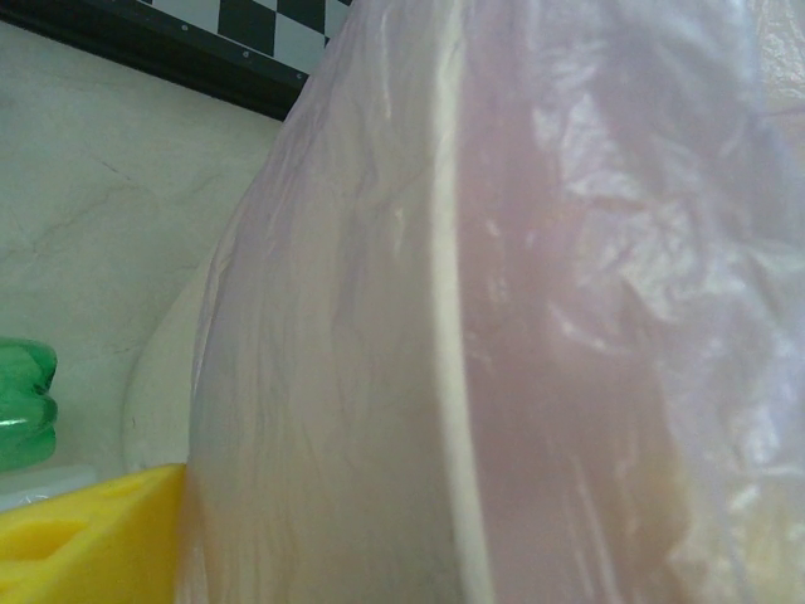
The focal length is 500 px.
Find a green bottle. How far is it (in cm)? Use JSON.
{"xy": [24, 420], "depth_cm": 21.6}
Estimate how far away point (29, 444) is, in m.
0.220
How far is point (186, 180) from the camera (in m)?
0.331
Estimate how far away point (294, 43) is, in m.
0.360
